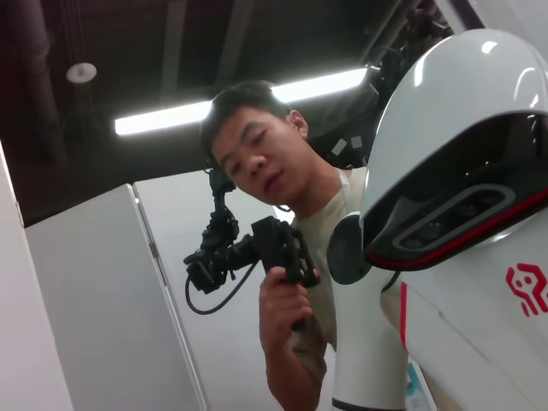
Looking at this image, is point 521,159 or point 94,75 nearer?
point 521,159

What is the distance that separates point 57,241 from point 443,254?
126.1 cm

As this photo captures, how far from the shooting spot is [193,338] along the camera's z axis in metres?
1.284

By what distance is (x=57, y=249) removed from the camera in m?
1.381

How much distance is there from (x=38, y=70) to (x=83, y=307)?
2.133m

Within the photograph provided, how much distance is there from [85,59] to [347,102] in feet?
6.856

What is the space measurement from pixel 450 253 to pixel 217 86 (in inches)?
159.45

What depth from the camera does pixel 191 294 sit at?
132.6 cm

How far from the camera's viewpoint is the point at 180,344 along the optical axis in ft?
4.166

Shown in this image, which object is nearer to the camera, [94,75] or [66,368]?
[66,368]

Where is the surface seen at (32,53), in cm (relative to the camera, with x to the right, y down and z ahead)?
(-121.7, -79.8, 271.5)

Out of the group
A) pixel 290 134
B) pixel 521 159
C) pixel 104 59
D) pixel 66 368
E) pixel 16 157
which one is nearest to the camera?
pixel 521 159

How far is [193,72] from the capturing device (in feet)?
12.871

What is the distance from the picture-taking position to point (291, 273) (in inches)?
30.37

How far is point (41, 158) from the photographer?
432.5 centimetres

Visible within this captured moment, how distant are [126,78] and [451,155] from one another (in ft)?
12.434

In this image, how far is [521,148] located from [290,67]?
4.206 m

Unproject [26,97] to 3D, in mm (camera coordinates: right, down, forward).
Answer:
(-1614, -744, 3524)

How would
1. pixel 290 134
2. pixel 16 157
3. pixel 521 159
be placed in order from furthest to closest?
pixel 16 157 > pixel 290 134 > pixel 521 159

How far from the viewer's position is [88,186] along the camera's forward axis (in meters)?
4.454

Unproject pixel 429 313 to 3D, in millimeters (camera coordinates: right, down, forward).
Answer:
(117, 77, 380)

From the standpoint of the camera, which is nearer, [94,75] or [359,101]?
[94,75]

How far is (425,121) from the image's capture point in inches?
10.80
